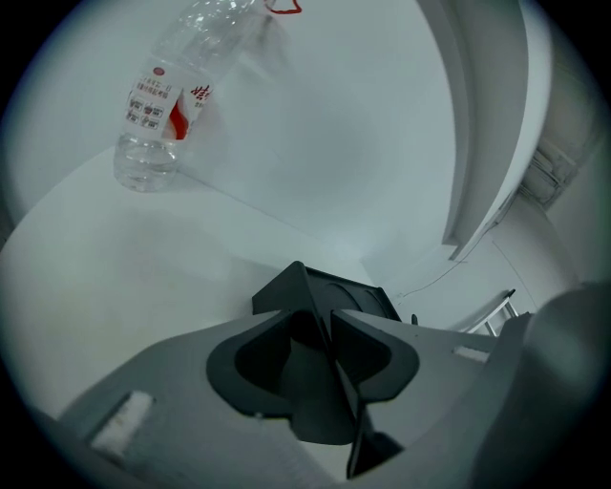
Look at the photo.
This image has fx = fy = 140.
Point x=275, y=298 lies at roughly 12.3 cm from the camera.
Measured in 3D, the distance from point x=362, y=157 to point x=265, y=289 is 29.9 cm.
The camera depth at point x=342, y=329 is 7.9 cm.
In the comparison between point x=232, y=181 and point x=419, y=299, the closer to the camera is point x=232, y=181.
